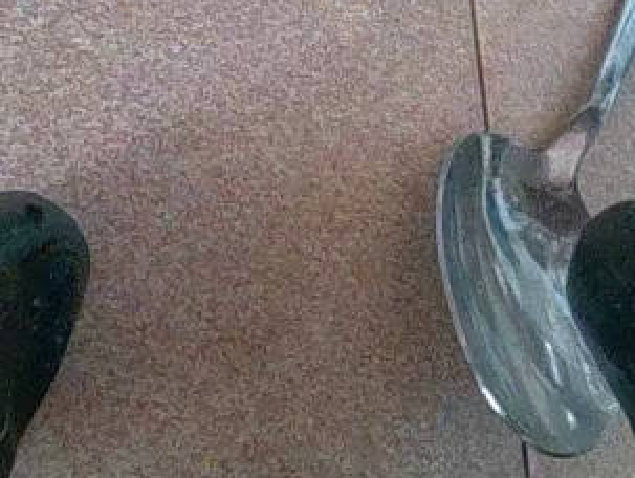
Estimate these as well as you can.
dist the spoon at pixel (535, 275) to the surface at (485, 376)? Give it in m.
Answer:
Approximately 0.027 m.
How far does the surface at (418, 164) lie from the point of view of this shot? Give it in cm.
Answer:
It's roughly 14.6 cm from the lens.
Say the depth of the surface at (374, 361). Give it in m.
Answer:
The depth is 0.127 m.
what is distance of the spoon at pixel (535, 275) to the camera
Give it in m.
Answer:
Estimated at 0.145 m.
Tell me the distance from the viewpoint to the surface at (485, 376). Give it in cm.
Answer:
Roughly 12.5 cm.
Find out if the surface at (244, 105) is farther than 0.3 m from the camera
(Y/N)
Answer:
N.
